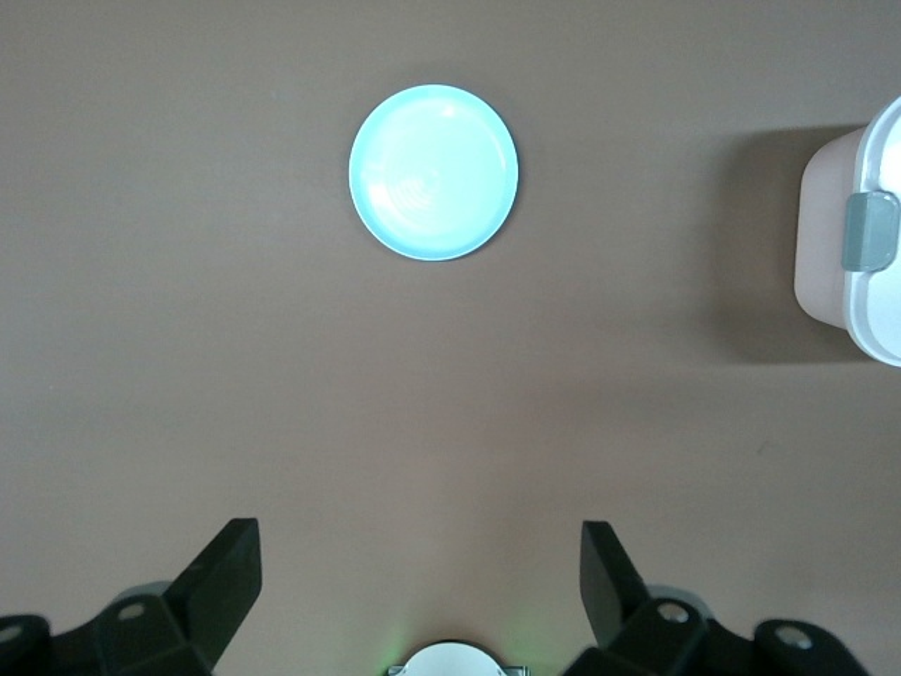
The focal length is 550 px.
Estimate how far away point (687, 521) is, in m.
0.67
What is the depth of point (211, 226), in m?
0.63
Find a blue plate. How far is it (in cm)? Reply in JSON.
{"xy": [432, 155], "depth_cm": 59.9}
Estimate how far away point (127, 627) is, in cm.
9.9
